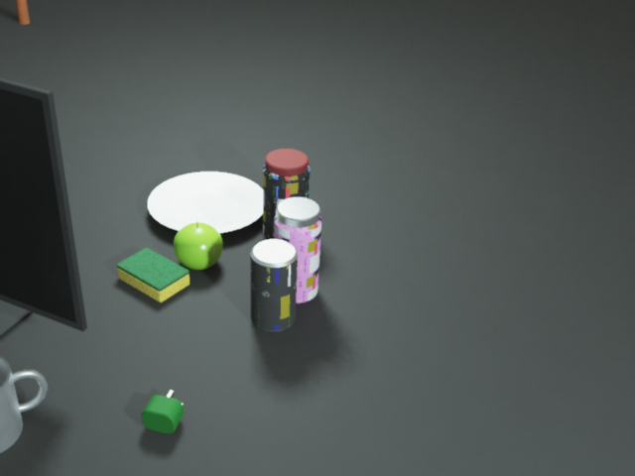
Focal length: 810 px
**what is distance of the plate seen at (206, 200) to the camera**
146.2 centimetres

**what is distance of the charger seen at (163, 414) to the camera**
99.1 centimetres

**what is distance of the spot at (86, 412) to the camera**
103.3 centimetres

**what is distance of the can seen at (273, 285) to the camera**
112.6 centimetres

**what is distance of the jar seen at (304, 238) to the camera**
116.3 centimetres

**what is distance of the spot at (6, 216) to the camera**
99.0 centimetres

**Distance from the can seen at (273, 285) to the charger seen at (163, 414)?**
23.8 centimetres

